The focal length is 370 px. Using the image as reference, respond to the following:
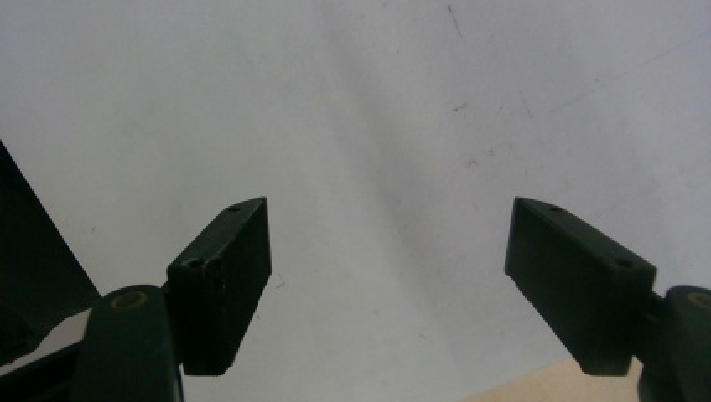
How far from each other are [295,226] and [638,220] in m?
0.168

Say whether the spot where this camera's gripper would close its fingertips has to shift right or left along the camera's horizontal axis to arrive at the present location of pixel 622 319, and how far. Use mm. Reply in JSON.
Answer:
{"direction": "right", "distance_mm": 41}

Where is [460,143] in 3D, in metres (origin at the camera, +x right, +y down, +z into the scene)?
(0.051, -0.028, 0.176)

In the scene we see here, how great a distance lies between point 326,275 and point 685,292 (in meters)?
0.150

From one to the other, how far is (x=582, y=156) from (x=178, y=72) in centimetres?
20.1

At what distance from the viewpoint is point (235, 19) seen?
0.573 feet

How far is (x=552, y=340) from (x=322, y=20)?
199 millimetres

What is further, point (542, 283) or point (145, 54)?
point (145, 54)

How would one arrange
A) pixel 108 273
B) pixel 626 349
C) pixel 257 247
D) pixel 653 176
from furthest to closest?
pixel 108 273 > pixel 653 176 > pixel 257 247 > pixel 626 349

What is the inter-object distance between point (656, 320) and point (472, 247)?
12.0 cm

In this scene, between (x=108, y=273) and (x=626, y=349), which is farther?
(x=108, y=273)

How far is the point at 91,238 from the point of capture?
0.202 m

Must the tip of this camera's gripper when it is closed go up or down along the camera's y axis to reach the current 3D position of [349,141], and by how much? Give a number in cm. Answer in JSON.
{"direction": "up", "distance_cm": 3.6}

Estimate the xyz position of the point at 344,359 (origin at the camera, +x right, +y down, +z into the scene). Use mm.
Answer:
(-6, 88, 201)

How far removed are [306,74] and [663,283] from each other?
204 millimetres

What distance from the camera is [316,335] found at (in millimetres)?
200

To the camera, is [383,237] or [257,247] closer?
[257,247]

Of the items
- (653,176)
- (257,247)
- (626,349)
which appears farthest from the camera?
(653,176)

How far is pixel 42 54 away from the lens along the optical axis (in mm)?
186

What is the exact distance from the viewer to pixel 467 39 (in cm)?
16.8

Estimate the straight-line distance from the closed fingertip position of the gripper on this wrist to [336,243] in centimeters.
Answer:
8.1

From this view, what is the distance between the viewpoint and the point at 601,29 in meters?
0.162

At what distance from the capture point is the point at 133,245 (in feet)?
0.656

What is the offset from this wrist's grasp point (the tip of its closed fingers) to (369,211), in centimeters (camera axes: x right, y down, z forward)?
(-0.1, -0.1, 7.3)

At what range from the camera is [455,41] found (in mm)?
168

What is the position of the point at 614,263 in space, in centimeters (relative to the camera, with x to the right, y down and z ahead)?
(4.8, 1.2, 6.7)

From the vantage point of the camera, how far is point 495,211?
0.591ft
